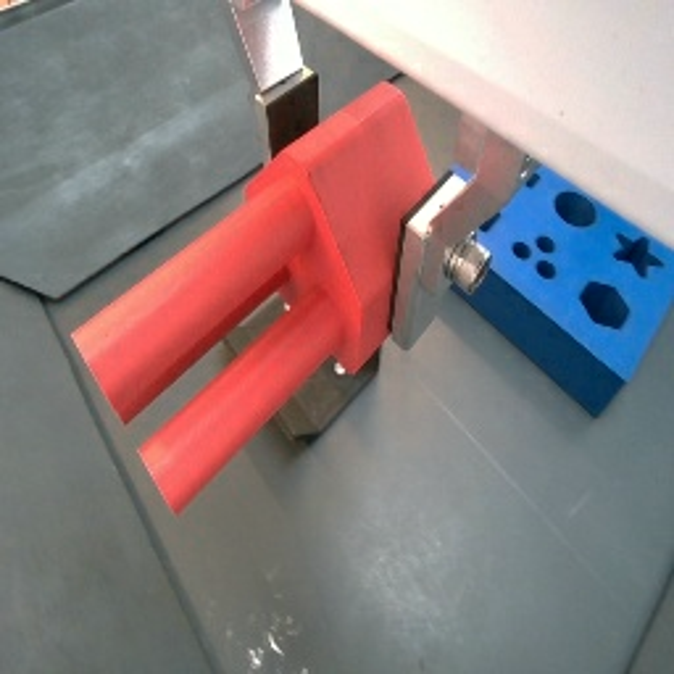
<question>From where this photo was taken, how far away is the spot at 541,604?</question>
<answer>30.8 cm</answer>
<question>Okay, the spot at 283,251 versus the spot at 435,459: which one's closer to the camera?</question>
<answer>the spot at 283,251</answer>
<question>Range to the spot at 512,477?</question>
<answer>35.2 cm</answer>
<question>Is the spot at 664,412 less than 90 cm away from where the picture was taken?</question>
<answer>yep</answer>
<question>From the camera's viewpoint, is the spot at 359,314 closer in than the spot at 554,201?</question>
<answer>yep</answer>
<question>How long would a straight line from the spot at 554,201 to the spot at 512,477 be?</question>
<answer>23.1 cm</answer>
